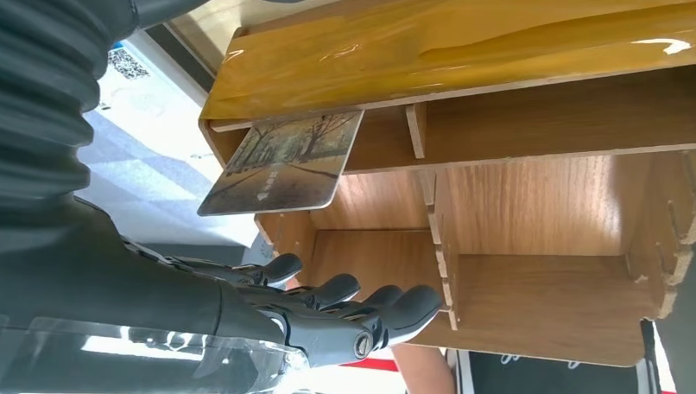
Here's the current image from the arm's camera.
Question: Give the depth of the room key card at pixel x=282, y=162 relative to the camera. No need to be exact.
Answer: 14 centimetres

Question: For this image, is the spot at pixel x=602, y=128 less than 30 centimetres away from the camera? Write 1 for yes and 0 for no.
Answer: 1

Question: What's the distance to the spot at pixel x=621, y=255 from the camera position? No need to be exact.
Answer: 22 centimetres

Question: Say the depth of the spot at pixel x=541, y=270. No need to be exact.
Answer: 23 centimetres

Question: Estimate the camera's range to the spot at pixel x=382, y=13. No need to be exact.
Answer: 16 centimetres

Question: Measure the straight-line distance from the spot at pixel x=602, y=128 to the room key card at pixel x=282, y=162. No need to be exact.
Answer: 12 centimetres

